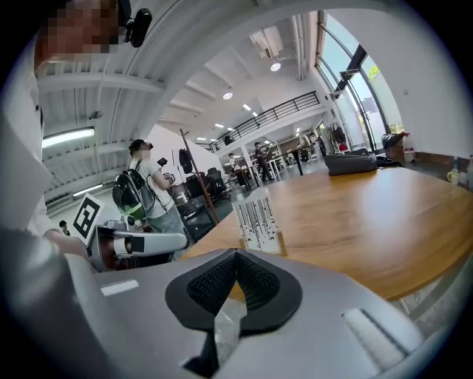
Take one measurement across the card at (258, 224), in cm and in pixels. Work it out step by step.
True size ≈ 8.7 cm
Endpoints: (239, 230), (275, 220)
Size in the image = sqrt((275 - 239)^2 + (230 - 220)^2) = 37 px
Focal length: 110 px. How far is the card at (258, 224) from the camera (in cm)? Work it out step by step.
Depth = focal length * true size / size in the image = 110 * 8.7 / 37 = 25.9 cm
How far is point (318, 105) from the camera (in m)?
3.929
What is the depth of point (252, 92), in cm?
454.0
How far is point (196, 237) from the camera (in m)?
1.551
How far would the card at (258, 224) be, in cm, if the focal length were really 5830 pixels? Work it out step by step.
Depth = focal length * true size / size in the image = 5830 * 8.7 / 37 = 1370.8 cm
